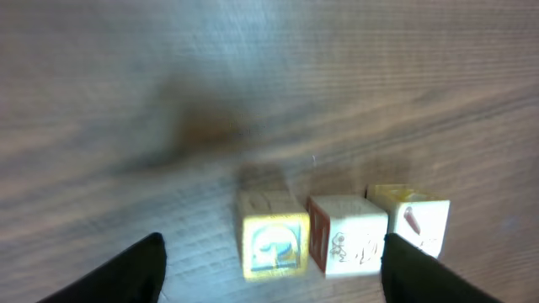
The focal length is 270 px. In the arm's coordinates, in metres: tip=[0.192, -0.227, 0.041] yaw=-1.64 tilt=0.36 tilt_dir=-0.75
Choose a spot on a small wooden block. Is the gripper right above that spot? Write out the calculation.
Small wooden block: at (275, 223)
Going straight down, the gripper lands at: (256, 222)
Gap right in the picture ≈ 0.008 m
Gap up in the picture ≈ 0.000 m
Picture right, in the arm's axes = (cos(yaw), sin(yaw)) = (cos(-1.64), sin(-1.64)) = (-0.069, -0.998)
Picture up, in the arm's axes = (-sin(yaw), cos(yaw)) = (0.998, -0.069)
Move = gap right * picture right + gap up * picture up = 0.008 * (-0.069, -0.998) + 0.000 * (0.998, -0.069) = (-0.001, -0.008) m
Target = tip + move = (0.192, -0.227) + (-0.001, -0.008) = (0.191, -0.235) m
Distance to move = sqrt((-0.001)^2 + (-0.008)^2) = 0.008 m
Lined up (within 0.02 m)? 0.008 < 0.02, so yes
